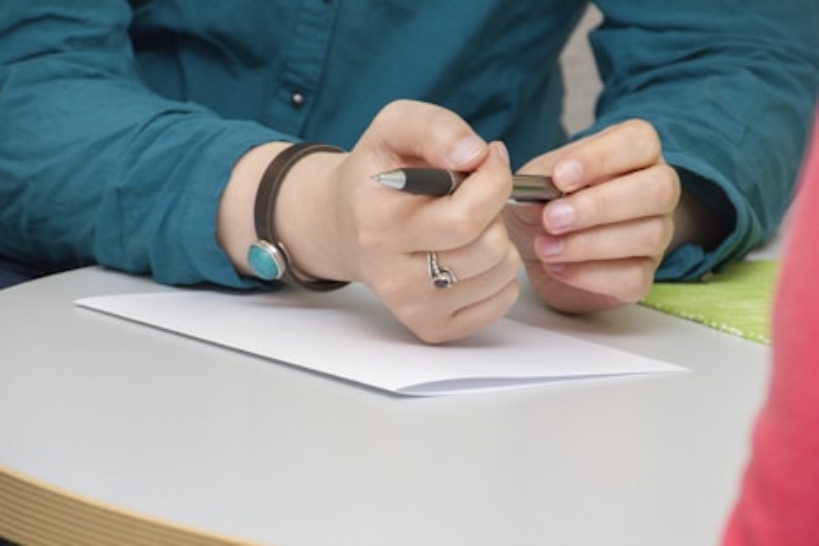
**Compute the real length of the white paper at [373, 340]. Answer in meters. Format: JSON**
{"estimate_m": 0.296}

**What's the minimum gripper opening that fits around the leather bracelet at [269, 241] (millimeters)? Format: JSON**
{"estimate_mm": 69}

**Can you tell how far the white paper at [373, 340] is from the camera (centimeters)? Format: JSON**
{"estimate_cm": 107.4}

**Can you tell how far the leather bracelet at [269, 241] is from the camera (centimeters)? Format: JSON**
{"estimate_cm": 115.9}

